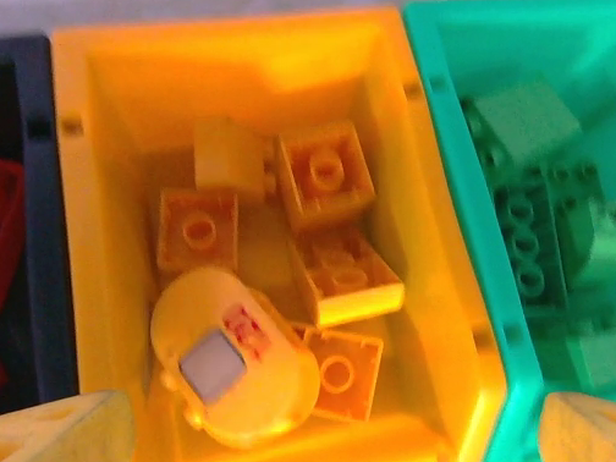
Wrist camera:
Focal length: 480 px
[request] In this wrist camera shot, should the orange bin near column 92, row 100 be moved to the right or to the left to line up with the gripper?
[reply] Right
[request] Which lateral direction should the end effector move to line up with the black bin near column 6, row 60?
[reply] Left
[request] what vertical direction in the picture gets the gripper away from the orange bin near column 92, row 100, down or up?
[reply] Down
